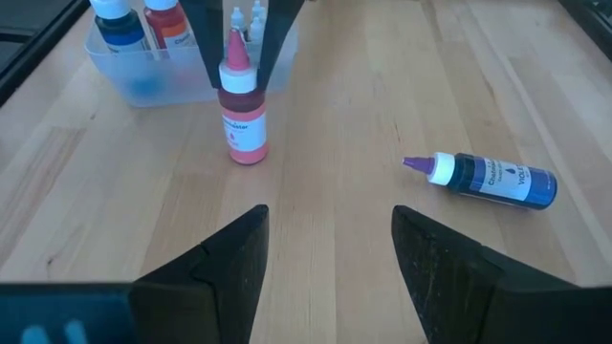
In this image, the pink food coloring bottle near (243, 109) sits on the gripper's left.
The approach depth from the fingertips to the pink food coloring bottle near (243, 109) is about 13.5 centimeters.
